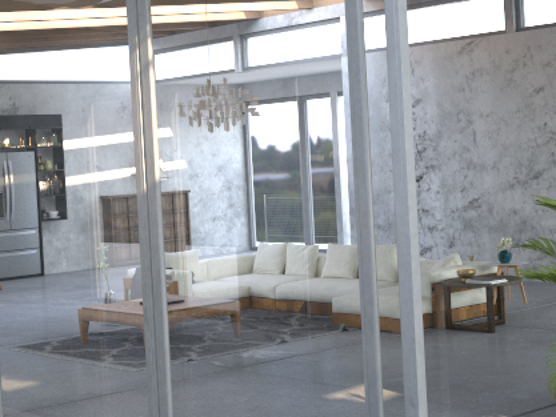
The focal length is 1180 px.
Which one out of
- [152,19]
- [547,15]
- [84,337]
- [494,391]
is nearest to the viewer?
[547,15]

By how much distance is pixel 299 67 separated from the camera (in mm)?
5080

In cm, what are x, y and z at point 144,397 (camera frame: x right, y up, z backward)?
(-69, -98, -619)

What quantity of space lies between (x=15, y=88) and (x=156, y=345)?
1.95m

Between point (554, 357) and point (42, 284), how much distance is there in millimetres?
3587

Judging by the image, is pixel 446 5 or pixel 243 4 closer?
pixel 446 5

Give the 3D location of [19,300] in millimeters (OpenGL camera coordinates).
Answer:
(-1539, -547, -7168)

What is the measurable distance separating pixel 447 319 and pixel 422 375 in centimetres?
25

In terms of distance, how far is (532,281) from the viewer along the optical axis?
4.30 meters

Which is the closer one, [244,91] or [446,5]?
[446,5]

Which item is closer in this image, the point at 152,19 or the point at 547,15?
the point at 547,15

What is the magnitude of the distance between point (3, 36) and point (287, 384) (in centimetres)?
306

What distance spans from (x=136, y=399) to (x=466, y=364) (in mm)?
2253

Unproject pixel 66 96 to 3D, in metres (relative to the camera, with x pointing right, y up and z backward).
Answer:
(-1.17, 0.62, -6.60)

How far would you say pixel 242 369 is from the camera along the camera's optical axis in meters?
5.54

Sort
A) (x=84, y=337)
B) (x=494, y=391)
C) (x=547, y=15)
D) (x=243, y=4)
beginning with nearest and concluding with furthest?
(x=547, y=15), (x=494, y=391), (x=243, y=4), (x=84, y=337)

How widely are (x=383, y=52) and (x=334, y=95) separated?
34 centimetres

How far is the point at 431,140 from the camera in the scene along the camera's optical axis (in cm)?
463

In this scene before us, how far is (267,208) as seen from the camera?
5.31 m

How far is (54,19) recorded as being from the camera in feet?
21.8

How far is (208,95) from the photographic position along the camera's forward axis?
5.59 m

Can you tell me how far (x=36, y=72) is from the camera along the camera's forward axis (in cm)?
683

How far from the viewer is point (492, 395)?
4484 millimetres
